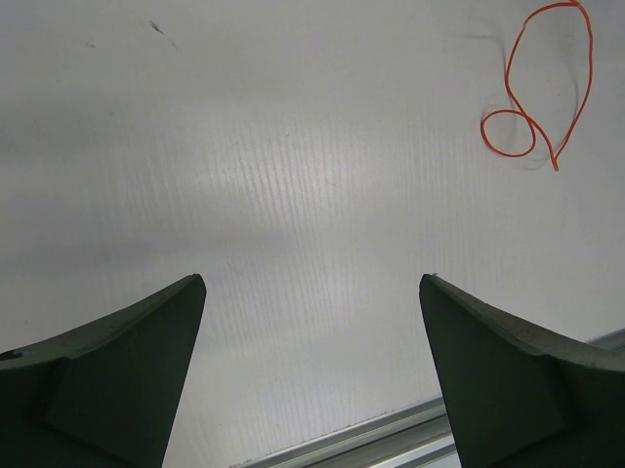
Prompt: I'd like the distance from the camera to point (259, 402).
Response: 9.9in

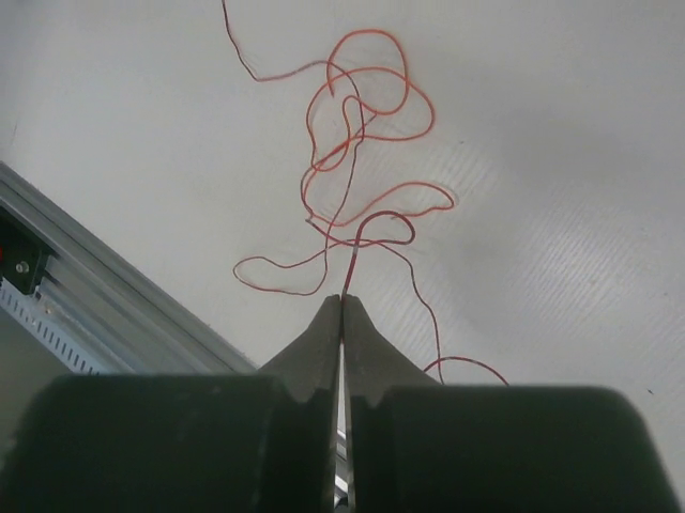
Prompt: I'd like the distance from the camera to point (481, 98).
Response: 12.0in

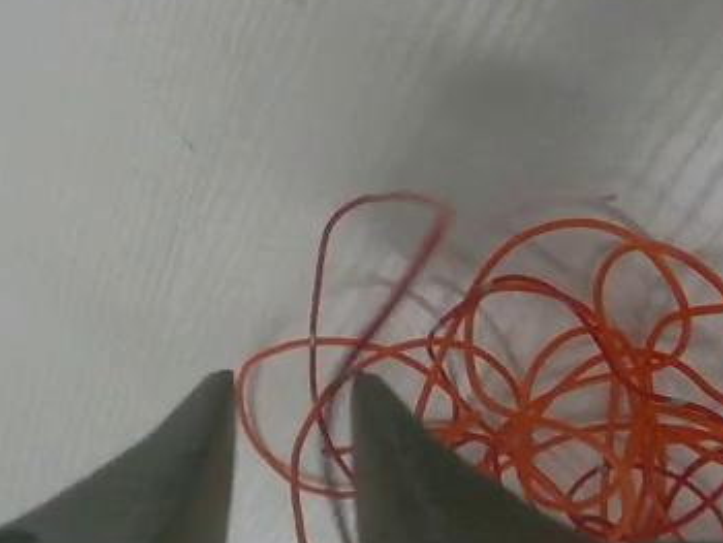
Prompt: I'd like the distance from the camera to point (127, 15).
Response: 8.0in

